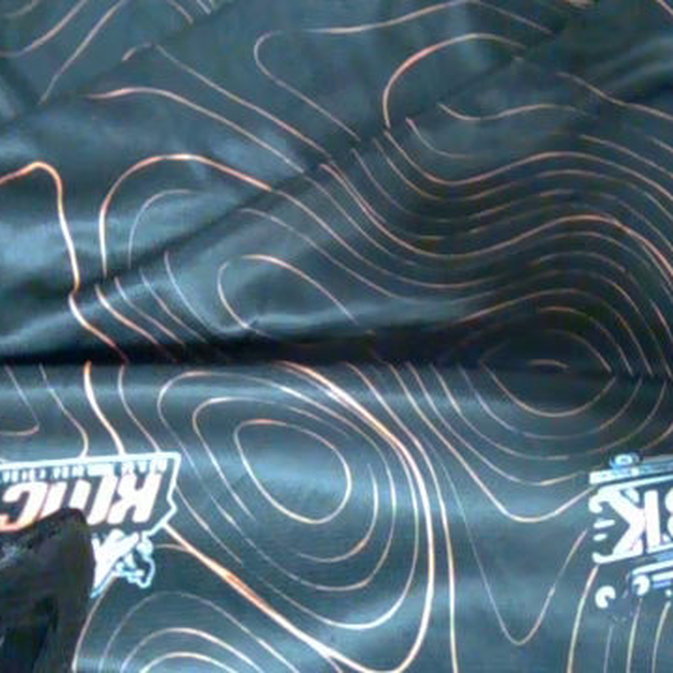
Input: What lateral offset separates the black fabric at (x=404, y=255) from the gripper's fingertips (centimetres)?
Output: Compared with the fingertips, the black fabric at (x=404, y=255) sits off to the side by 0.7 centimetres right.
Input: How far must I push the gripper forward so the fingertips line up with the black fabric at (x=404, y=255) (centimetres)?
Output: In the pointing direction, the distance still to close between the jaws and the black fabric at (x=404, y=255) is 16.1 centimetres.
